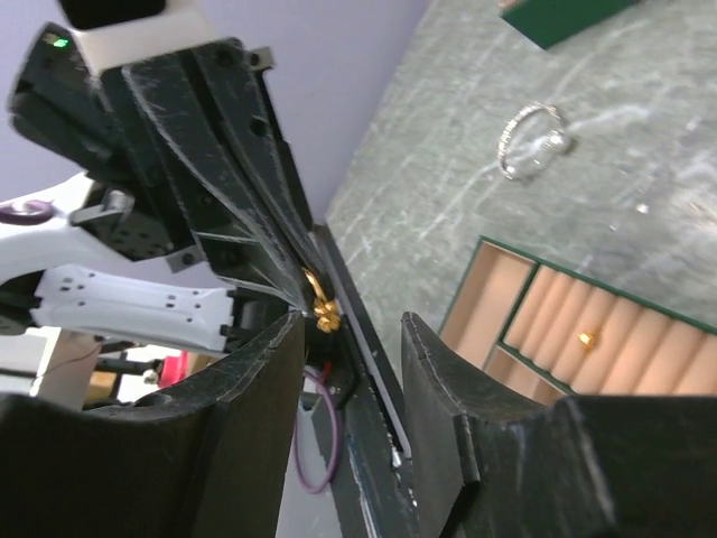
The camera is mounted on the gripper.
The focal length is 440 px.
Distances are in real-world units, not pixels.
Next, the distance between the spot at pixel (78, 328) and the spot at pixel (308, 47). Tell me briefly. Close to 19.9 inches.
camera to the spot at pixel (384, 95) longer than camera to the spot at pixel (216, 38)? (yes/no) yes
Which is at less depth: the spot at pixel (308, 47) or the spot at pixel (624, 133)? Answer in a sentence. The spot at pixel (624, 133) is nearer the lens.
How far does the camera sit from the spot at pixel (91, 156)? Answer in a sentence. I'd say 10.0 inches.
